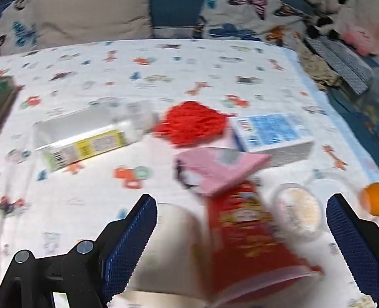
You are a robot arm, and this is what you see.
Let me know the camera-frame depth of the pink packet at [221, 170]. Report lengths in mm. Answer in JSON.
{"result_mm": 214}
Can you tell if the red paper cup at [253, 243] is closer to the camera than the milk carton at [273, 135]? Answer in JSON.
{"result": true}
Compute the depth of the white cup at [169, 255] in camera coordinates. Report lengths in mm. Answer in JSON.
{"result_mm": 176}
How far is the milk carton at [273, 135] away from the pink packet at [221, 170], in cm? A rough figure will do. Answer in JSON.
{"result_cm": 12}
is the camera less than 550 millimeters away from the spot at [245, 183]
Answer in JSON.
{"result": true}
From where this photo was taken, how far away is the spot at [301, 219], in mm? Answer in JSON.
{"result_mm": 232}
